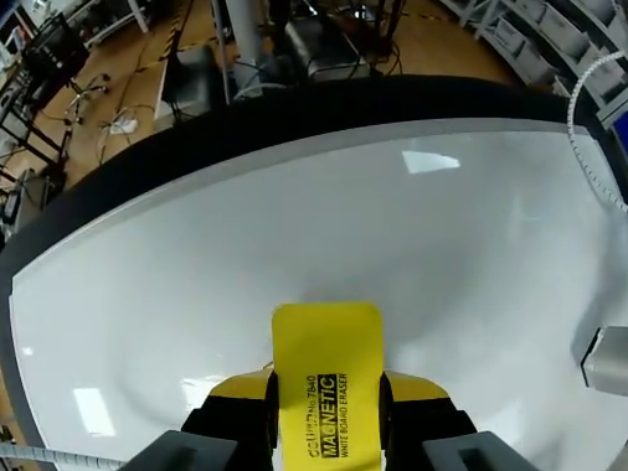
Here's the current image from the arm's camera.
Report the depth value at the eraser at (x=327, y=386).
0.093 metres or so.

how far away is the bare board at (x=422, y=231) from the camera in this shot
0.165 metres from the camera.

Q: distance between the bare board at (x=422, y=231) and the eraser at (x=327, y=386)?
Approximately 0.117 metres.

